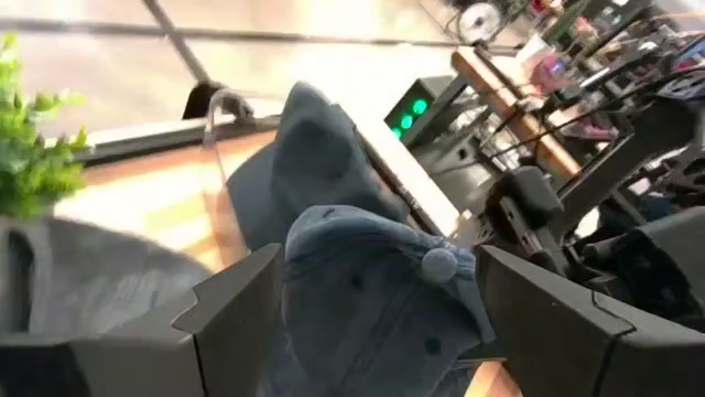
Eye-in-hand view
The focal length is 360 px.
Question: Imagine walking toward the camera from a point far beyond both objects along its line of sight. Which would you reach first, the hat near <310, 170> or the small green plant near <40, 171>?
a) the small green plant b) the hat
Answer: b)

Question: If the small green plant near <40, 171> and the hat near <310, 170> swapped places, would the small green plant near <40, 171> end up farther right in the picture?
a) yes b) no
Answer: a)

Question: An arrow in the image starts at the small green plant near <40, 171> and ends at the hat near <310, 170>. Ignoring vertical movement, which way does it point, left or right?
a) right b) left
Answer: a)

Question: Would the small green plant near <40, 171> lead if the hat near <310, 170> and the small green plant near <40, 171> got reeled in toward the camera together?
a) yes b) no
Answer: a)

